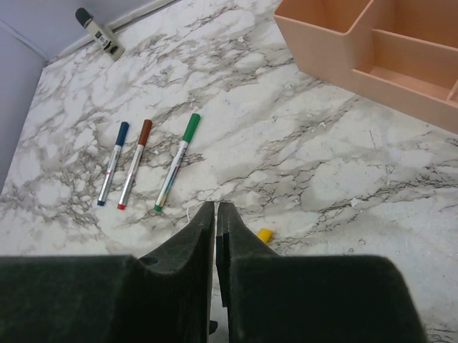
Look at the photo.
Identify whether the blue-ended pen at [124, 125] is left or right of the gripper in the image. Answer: The blue-ended pen at [124, 125]? left.
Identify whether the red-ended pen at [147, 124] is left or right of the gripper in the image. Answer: The red-ended pen at [147, 124]? left.
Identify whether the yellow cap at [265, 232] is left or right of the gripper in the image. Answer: The yellow cap at [265, 232]? right.
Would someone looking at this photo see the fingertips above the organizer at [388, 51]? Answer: No.
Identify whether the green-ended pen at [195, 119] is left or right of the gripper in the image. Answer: The green-ended pen at [195, 119]? left.
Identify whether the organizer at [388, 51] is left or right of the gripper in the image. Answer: The organizer at [388, 51]? right.
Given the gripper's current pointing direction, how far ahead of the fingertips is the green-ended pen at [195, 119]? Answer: 22.2 cm ahead.
